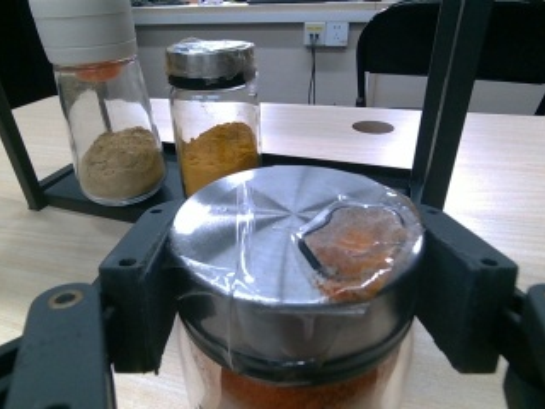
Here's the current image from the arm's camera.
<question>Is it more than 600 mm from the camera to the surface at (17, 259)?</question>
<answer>No.</answer>
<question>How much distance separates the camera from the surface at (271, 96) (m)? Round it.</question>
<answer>Its depth is about 1.71 m.</answer>
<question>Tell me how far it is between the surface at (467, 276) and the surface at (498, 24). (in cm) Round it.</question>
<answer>Close to 95 cm.</answer>
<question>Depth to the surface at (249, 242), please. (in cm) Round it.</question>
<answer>Somewhere near 8 cm.</answer>
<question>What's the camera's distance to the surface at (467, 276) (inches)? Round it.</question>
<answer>Its depth is about 3 in.</answer>
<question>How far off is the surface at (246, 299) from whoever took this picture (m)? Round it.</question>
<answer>0.06 m, roughly.</answer>
